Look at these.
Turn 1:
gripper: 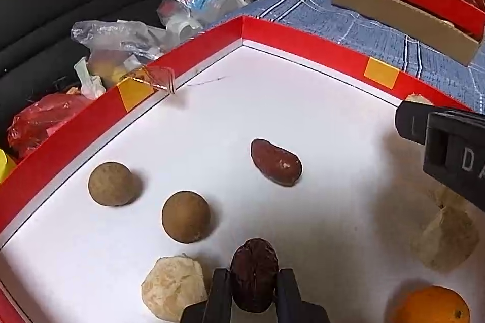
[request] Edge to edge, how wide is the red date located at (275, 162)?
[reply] 1.7 cm
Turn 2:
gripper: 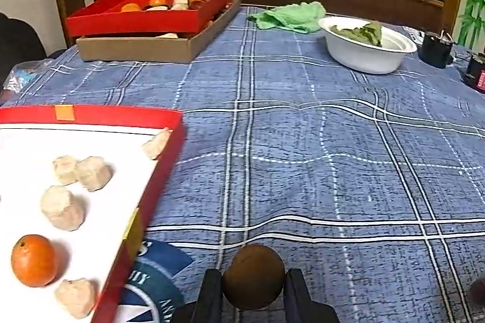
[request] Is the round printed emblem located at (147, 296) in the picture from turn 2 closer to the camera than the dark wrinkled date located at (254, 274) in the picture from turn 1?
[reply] No
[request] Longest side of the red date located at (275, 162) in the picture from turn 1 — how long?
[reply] 2.9 cm
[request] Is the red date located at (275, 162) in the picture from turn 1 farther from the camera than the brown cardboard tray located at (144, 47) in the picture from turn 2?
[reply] No
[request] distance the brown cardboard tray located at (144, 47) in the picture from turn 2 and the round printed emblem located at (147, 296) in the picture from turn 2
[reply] 36.6 cm
